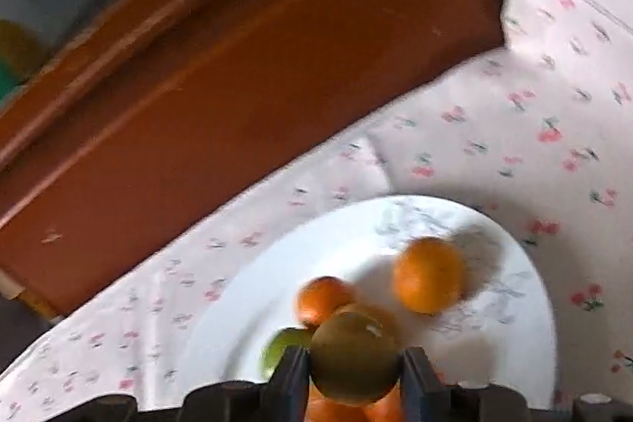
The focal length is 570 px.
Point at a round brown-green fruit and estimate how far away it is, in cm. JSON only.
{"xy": [354, 357], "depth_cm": 13.7}
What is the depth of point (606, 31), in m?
0.249
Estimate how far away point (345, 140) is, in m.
0.377
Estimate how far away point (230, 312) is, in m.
0.318
